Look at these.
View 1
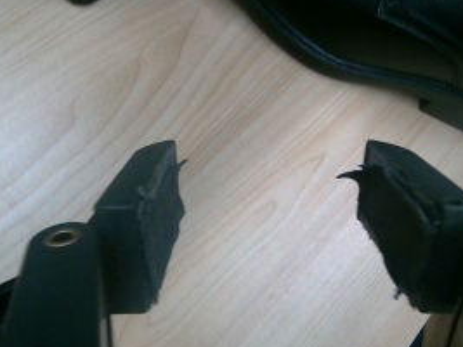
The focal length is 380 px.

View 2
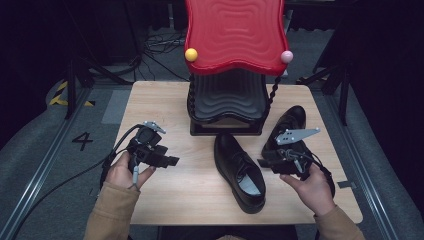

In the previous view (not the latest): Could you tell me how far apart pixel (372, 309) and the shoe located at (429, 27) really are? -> Around 179 mm, point to point.
